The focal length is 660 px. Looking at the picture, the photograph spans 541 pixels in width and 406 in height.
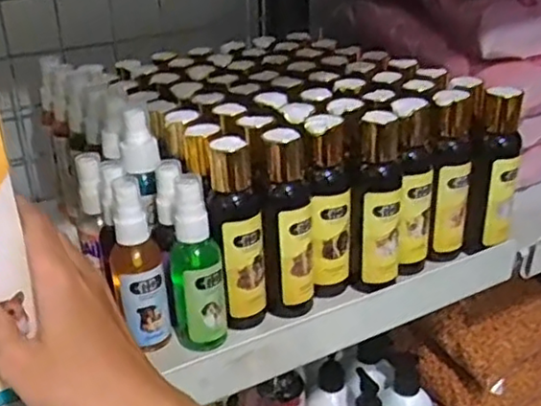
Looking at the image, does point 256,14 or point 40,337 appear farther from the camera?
point 256,14

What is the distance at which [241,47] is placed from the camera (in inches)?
26.21

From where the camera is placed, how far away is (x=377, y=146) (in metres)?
0.461

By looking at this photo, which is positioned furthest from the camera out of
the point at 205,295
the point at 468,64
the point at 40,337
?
the point at 468,64

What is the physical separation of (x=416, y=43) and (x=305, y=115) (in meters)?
0.262

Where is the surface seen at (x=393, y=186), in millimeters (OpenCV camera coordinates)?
(86, -11, 471)

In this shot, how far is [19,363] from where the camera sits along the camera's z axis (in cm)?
32.5

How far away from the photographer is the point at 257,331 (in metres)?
0.467

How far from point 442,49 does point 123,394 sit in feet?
1.558

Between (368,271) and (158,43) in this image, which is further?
(158,43)

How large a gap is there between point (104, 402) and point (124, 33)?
1.497ft

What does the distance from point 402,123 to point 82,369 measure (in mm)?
270

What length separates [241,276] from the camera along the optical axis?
44.5cm

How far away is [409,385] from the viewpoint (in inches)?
26.51

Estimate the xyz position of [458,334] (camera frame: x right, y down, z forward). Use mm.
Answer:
(194, 137, 691)

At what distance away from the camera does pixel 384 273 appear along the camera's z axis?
1.616ft

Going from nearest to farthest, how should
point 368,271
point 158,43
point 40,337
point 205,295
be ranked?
point 40,337 → point 205,295 → point 368,271 → point 158,43

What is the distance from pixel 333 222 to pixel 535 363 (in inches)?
15.84

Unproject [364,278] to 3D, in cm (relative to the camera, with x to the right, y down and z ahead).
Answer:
(6.9, 5.6, 49.4)

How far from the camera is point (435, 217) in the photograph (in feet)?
1.700

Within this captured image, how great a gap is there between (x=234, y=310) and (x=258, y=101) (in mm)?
161

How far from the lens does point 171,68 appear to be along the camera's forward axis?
1.967 feet

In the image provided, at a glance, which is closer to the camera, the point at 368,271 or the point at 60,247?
the point at 60,247
